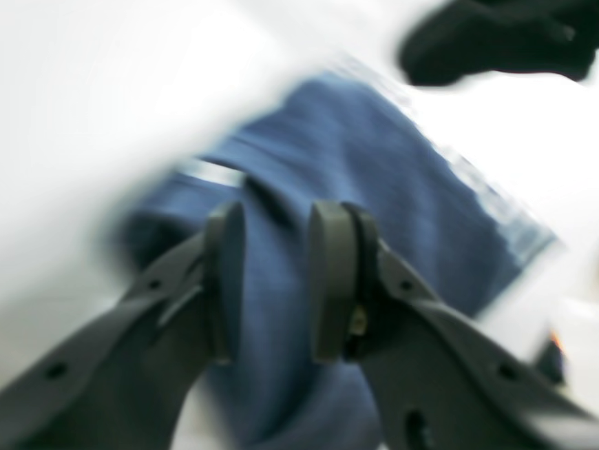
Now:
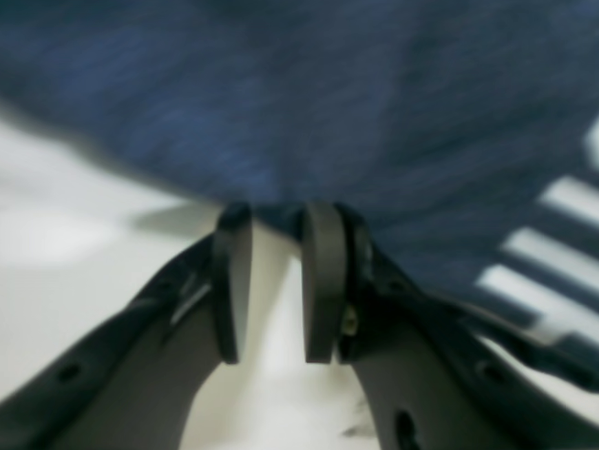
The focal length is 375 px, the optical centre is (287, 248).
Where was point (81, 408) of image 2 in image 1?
on the gripper
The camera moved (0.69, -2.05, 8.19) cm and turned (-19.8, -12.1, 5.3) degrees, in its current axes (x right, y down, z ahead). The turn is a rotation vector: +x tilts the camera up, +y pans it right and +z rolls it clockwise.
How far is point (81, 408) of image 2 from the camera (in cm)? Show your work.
Same point in image 1: it moves with the camera, so can't triangulate
Depth ≈ 5.3 cm
